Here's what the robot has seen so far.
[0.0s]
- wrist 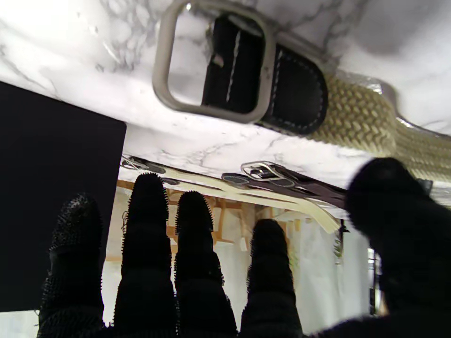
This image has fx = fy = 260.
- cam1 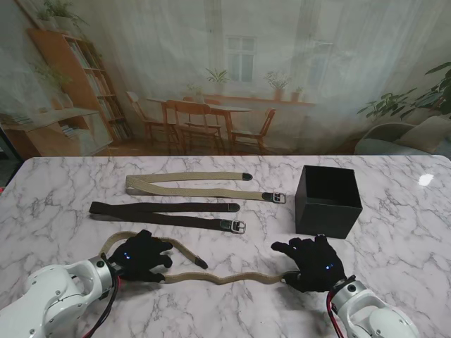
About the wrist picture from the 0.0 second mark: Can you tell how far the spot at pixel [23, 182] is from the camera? The spot at pixel [23, 182] has a depth from the camera of 6.2 inches.
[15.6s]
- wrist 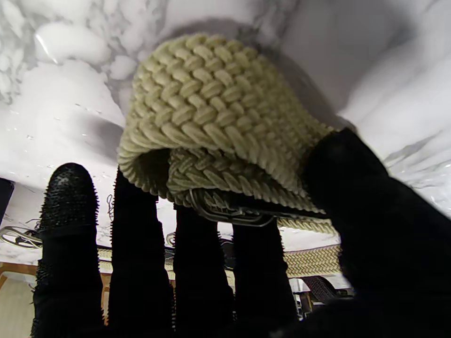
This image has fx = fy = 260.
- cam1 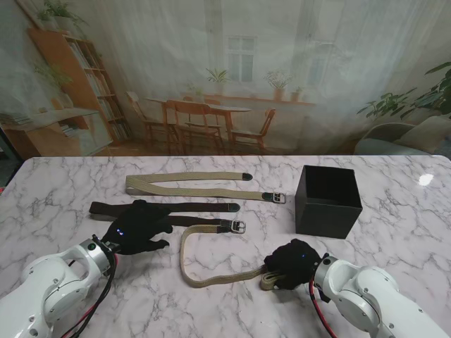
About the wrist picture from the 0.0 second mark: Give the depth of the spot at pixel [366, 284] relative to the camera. The spot at pixel [366, 284] is at a depth of 82.5 inches.
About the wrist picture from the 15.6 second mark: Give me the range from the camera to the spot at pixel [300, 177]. By my estimate, the spot at pixel [300, 177] is 3.0 inches from the camera.
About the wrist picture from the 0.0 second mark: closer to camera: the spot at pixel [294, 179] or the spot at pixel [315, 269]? Between the spot at pixel [294, 179] and the spot at pixel [315, 269], the one closer to the camera is the spot at pixel [294, 179].
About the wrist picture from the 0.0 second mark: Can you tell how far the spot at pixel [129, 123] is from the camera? The distance between the lens and the spot at pixel [129, 123] is 8.3 inches.
